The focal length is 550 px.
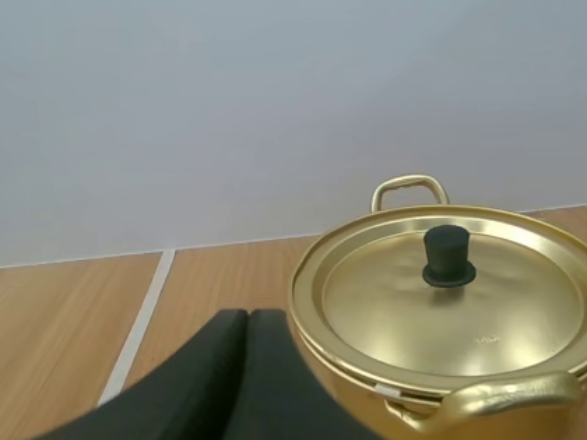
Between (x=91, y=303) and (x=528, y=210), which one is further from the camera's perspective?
(x=528, y=210)

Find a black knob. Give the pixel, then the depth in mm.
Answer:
(449,259), 275 mm

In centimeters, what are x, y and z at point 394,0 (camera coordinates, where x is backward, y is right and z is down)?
(-41.5, 7.9, -17.2)

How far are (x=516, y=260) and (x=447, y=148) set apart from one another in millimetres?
190

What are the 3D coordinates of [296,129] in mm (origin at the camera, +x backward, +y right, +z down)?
(-466, 3, -78)

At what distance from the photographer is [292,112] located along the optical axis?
45.9 centimetres

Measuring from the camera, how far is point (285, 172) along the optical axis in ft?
1.59

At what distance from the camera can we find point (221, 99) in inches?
17.93

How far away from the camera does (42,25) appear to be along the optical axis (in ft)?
1.41

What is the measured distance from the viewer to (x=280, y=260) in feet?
1.57

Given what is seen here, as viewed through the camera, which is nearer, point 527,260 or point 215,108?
point 527,260

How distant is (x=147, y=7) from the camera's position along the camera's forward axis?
16.58 inches

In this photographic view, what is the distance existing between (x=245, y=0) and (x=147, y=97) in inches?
4.53

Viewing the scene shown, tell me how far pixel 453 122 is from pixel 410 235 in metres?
0.16

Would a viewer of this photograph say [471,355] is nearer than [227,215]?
Yes

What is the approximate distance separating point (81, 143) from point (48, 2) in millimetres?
117

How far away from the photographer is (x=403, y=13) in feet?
1.38

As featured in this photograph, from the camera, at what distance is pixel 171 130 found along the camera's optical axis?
46.9 cm
